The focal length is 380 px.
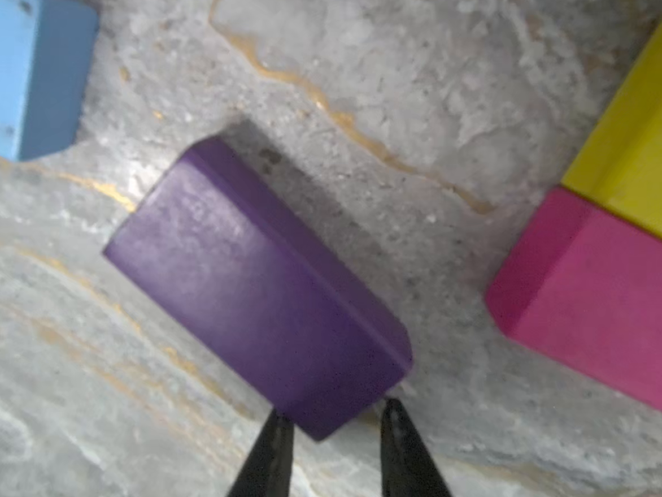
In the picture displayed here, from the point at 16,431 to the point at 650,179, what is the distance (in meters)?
0.165

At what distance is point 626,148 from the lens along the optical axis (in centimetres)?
6.2

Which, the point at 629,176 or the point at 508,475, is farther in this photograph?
the point at 508,475

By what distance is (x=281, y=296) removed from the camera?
2.96 inches

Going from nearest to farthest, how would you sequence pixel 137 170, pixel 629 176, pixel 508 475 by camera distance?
pixel 629 176, pixel 137 170, pixel 508 475

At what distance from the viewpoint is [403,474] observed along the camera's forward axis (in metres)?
0.075

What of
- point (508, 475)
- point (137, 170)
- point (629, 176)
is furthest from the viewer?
point (508, 475)

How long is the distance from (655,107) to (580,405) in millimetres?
71

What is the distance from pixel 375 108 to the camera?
0.246ft

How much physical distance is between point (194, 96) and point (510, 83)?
0.064 m

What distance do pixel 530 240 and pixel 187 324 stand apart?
7.2cm

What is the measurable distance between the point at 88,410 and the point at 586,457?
0.444ft

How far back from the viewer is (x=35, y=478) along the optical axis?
0.407ft

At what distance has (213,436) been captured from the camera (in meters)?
0.111

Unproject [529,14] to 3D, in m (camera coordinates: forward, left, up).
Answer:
(0.066, -0.037, 0.041)

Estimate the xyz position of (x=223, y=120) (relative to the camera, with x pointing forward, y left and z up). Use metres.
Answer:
(0.078, 0.022, 0.025)

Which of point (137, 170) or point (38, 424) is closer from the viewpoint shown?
point (137, 170)

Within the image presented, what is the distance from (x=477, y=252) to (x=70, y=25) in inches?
3.57

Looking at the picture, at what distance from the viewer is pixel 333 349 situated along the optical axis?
0.257ft

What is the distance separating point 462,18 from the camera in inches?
2.66

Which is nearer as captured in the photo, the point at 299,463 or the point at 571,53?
the point at 571,53

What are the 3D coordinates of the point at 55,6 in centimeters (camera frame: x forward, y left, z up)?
(6.3, 4.7, 3.9)

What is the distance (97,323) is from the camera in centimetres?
10.0
